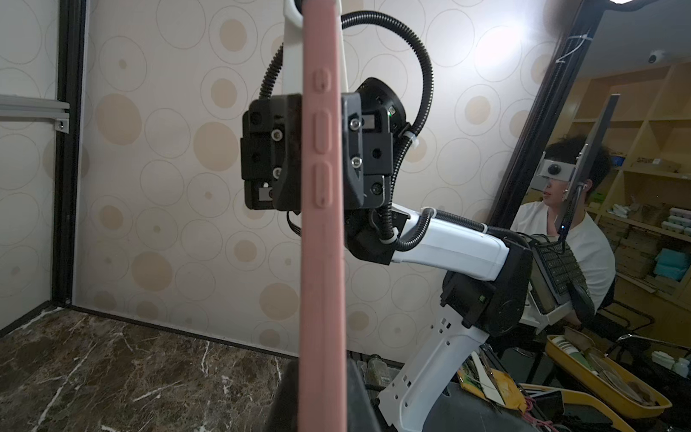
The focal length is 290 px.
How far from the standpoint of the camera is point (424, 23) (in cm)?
62.3

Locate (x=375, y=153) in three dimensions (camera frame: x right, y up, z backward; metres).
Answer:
(0.020, 0.043, -0.209)

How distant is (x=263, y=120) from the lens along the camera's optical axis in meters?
0.176

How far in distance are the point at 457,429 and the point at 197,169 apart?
2.710 ft

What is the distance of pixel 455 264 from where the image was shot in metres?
0.370

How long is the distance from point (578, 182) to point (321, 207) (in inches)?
26.13

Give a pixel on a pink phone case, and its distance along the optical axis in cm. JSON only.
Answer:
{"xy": [322, 221], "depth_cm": 7.3}

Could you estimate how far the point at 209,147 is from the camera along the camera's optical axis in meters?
0.640

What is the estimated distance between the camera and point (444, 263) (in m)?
0.362

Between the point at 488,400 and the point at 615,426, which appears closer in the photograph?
the point at 488,400

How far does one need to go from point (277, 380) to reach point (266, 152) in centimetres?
60.5

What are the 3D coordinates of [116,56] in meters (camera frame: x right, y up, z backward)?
(-0.501, 0.326, -0.573)

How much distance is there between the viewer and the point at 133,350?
22.97 inches

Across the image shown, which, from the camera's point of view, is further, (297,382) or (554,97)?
(554,97)

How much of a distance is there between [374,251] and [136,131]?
64.2cm

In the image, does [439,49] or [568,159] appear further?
[568,159]

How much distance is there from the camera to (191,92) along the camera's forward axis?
0.608m

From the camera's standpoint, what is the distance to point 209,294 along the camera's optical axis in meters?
0.729
